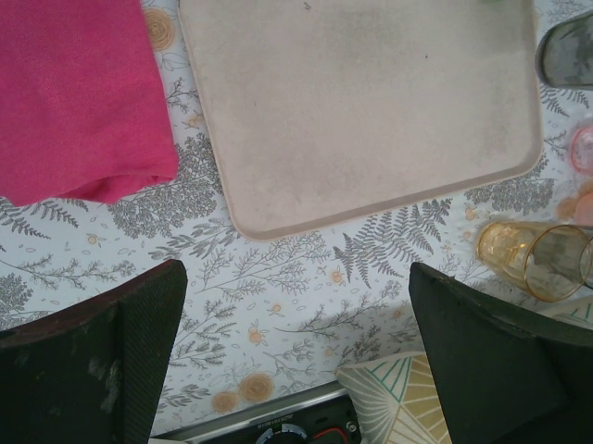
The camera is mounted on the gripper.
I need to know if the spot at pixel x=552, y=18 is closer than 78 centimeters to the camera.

yes

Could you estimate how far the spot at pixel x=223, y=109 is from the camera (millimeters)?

370 millimeters

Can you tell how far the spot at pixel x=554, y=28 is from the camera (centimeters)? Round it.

33 centimeters

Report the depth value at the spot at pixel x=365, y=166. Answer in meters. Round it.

0.41 meters

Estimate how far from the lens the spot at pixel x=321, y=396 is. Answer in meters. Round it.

0.45 meters

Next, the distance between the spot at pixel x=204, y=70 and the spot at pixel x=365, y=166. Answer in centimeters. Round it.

20 centimeters

